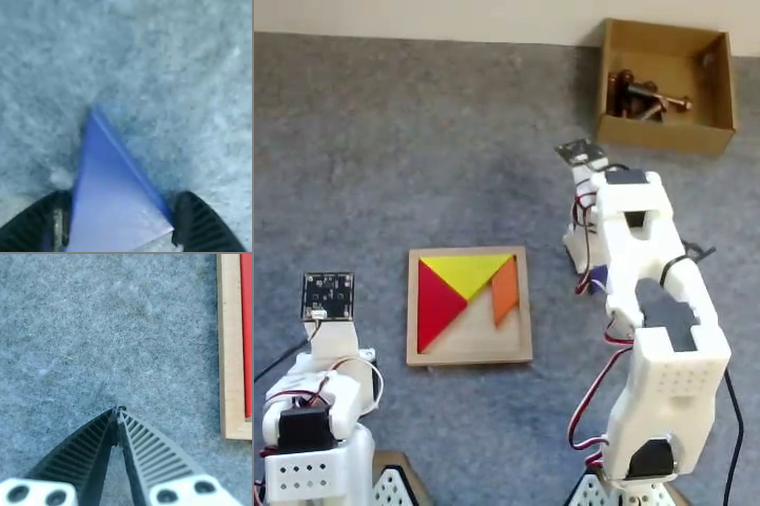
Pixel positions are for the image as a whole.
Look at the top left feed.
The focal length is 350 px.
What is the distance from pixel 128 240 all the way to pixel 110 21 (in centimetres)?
6.6

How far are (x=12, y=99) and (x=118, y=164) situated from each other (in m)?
0.04

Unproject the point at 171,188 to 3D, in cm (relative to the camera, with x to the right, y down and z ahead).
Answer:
(1.4, 2.0, 11.3)

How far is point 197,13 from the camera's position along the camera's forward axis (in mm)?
94

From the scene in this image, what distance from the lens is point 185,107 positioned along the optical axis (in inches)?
4.07

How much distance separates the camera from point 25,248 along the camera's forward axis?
0.09m

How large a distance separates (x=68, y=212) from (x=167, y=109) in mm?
44

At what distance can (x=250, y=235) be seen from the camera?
122 millimetres

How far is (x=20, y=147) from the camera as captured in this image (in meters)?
0.11

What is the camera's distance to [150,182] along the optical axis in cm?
10.9

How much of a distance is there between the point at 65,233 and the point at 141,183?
29 mm

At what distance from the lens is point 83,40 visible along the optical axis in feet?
0.31

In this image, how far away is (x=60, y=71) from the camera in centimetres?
9.8

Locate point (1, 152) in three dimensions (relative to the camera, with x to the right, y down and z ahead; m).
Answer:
(-0.038, 0.008, 0.106)

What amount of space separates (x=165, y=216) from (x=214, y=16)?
5.9cm

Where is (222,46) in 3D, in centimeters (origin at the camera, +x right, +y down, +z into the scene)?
(2.6, -2.1, 9.7)

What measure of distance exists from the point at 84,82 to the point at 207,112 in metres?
0.04

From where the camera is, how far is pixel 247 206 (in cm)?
11.7
